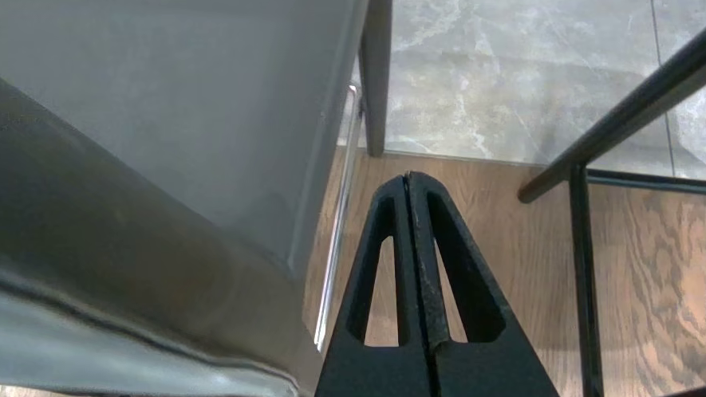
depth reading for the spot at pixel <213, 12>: 11.0 inches
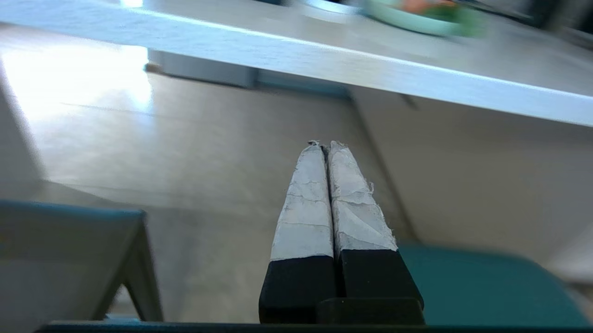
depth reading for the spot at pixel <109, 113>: 64.0 inches
